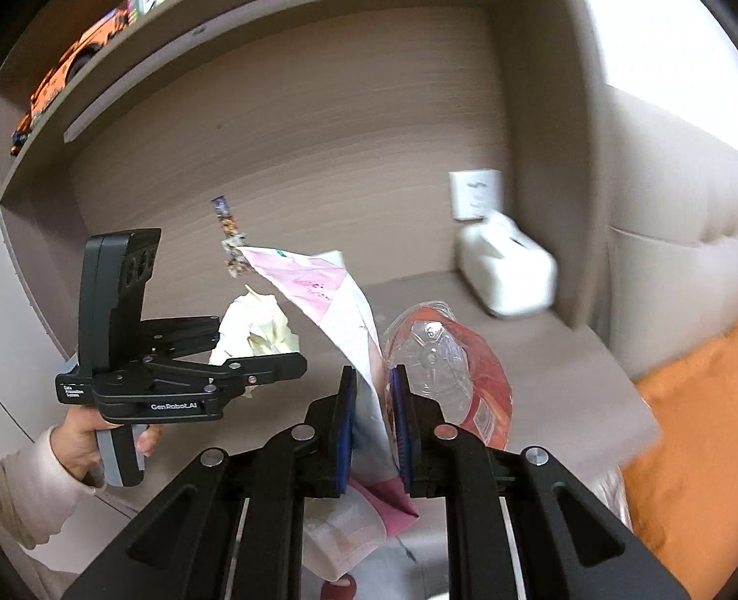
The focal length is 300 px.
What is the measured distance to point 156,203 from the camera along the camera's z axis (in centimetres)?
45.8

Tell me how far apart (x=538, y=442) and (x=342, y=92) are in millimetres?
541

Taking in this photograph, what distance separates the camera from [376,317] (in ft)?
1.580

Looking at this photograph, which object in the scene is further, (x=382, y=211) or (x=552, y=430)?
(x=382, y=211)

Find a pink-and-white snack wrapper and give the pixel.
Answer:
[336,301]

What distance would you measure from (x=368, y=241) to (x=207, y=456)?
0.491m

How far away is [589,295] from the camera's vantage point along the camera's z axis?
329 millimetres

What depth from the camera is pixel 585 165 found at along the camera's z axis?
0.247 metres

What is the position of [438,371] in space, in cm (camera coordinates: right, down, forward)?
(4.0, 4.1, 16.2)

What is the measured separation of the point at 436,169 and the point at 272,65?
33.3cm

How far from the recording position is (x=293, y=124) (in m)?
0.408

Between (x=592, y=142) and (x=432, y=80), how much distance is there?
274mm

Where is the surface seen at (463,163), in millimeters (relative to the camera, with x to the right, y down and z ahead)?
(161, -235, 449)

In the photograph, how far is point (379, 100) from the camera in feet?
1.287

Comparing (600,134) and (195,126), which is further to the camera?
(195,126)

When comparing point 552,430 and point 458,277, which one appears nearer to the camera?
point 552,430

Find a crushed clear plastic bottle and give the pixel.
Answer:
(433, 359)

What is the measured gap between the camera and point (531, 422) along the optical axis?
0.265 metres

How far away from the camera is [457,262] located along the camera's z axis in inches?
21.82
